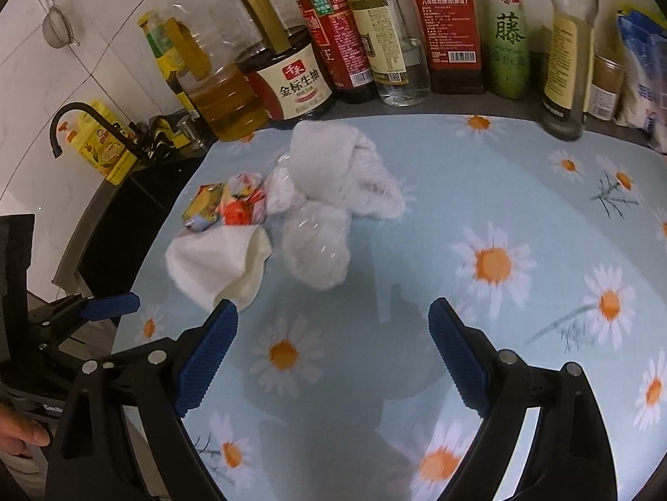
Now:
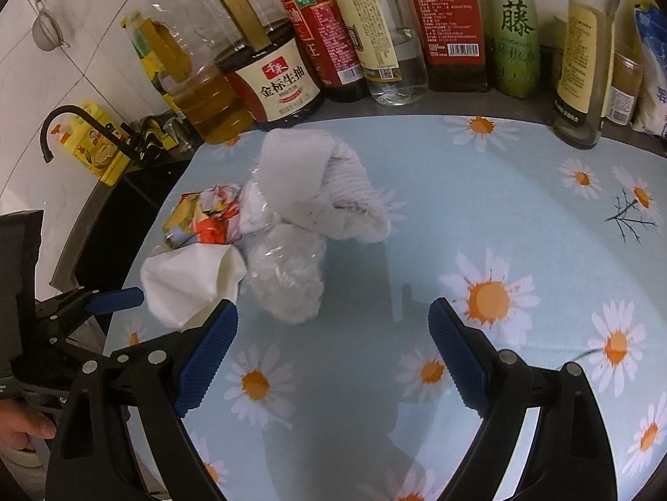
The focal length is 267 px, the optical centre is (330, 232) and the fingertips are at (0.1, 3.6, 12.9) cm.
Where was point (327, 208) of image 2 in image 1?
[353, 187]
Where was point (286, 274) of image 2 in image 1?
[316, 244]
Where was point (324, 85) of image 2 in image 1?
[336, 88]
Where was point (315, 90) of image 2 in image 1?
[328, 91]
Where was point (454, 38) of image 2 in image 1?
[454, 47]
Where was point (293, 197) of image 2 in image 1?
[323, 177]
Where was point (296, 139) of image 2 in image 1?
[323, 129]
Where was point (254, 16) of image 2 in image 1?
[277, 20]
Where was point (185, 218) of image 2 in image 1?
[205, 206]
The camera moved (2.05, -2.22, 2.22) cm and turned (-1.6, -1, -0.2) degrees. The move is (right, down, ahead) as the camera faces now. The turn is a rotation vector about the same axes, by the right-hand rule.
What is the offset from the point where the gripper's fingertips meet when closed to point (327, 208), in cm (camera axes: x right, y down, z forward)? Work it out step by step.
In image 1: (353, 187)
Lens distortion: small
Corrected for the turn = (353, 187) rotated by (1.6, 1, 0.2) degrees = (358, 179)
Shift in x = 358 - 327 = 31 px
Pixels from centre = 358 - 330 = 28 px
Depth = (focal length * move right - pixels from centre * move ahead) / shift = (267 * 2.05 - 28 * 2.22) / 31 = (547.35 - 62.16) / 31 = 485.19 / 31 = 15.7 cm
Right of the camera = (x - centre x) * depth / focal length = (327 - 330) * 15.7 / 267 = -0.2 cm
Down from the camera = (y - centre y) * depth / focal length = (208 - 232) * 15.7 / 267 = -1.4 cm
Offset = (right, down, depth) - fingertips = (-0.2, -1.4, 15.7) - (0.1, 3.6, 12.9) = (-0.3, -5.0, 2.8) cm
Would the fingertips close on that exact spot? no
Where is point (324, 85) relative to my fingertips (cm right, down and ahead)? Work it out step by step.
In image 1: (336, 88)
Lens distortion: too large to triangulate
Depth by eye: about 27.3 cm
Right of the camera: about -0.7 cm
Down from the camera: about -16.9 cm
Offset = (right, down, depth) - fingertips = (-0.7, -16.9, 27.3) - (0.1, 3.6, 12.9) = (-0.8, -20.5, 14.4) cm
Would the fingertips close on that exact spot? no
